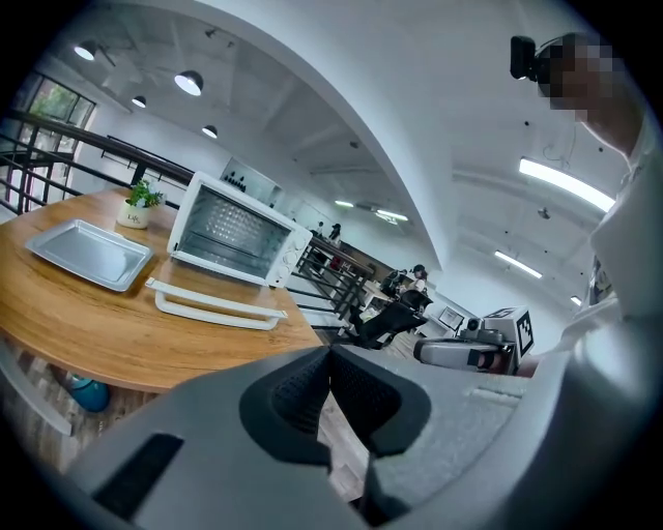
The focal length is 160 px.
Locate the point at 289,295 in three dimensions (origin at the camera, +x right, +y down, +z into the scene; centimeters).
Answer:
(-17.3, 12.6, 64.4)

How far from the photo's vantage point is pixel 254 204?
0.41 metres

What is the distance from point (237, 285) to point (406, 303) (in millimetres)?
1426

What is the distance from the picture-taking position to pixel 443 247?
358.2 centimetres

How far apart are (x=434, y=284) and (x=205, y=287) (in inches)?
207.75

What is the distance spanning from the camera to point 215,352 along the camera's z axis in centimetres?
24.0

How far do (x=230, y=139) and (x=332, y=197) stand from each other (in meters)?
4.02

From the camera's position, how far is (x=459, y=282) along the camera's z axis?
3.88 meters

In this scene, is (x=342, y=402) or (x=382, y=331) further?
(x=382, y=331)

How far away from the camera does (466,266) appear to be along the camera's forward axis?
3.86m

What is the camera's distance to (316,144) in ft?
11.66

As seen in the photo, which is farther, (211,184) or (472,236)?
(472,236)

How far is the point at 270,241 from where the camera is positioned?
547 mm

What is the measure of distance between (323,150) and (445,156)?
303.8cm

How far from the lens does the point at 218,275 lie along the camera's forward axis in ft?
1.47

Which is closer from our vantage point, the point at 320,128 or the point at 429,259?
the point at 320,128

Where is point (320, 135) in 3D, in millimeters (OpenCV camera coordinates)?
(-232, -3118, 3074)
